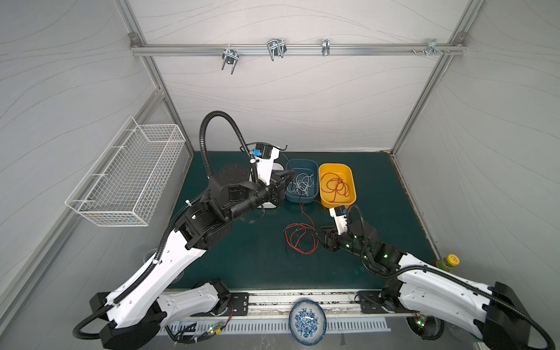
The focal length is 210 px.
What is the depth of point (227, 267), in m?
0.839
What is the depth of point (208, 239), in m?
0.388
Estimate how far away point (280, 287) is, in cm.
79.1
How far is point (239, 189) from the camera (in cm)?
39.9
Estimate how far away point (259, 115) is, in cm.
107.5
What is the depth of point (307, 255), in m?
0.856
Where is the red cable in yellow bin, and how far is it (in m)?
(330, 182), 1.097 m
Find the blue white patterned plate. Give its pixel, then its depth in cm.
(308, 323), 70.9 cm
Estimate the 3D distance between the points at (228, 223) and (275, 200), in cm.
12.6
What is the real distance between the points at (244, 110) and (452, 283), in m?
0.985
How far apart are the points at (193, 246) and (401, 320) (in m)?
0.754
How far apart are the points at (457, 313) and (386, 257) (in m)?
0.185
